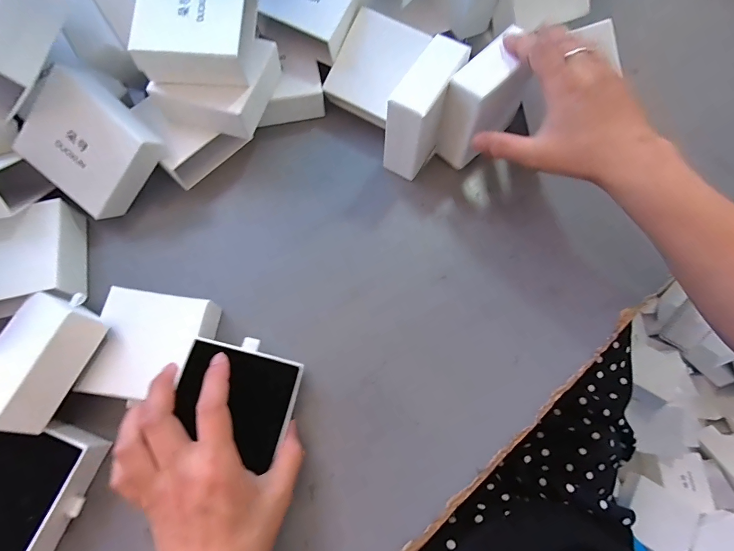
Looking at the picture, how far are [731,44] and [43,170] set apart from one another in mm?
985

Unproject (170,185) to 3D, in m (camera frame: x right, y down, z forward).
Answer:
(-0.206, -0.094, 0.372)

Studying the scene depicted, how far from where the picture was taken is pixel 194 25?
0.30m

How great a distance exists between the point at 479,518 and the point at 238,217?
37.1 cm

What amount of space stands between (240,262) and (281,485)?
203 millimetres

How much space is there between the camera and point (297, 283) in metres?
0.37

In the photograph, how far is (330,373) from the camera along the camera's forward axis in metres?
0.36

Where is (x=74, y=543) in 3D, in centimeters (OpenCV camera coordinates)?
(-22.9, 20.9, 27.4)

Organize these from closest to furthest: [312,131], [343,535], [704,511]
[343,535], [312,131], [704,511]

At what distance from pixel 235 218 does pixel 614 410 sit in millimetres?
468

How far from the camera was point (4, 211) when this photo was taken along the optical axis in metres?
0.30

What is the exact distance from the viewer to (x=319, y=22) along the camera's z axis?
35.8 centimetres

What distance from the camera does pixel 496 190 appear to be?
0.39 meters

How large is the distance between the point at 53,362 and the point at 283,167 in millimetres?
261

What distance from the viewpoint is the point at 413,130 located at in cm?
31.8

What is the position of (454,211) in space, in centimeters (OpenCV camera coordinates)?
(9.2, -6.7, 38.2)

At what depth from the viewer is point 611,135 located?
0.27 m

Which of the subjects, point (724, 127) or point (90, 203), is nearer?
point (90, 203)

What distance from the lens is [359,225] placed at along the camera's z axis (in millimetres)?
373

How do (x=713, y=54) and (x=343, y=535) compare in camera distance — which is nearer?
(x=343, y=535)

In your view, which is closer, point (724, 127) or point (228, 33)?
point (228, 33)

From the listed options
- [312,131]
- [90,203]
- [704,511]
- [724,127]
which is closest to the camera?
[90,203]

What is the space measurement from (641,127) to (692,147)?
74.0 centimetres
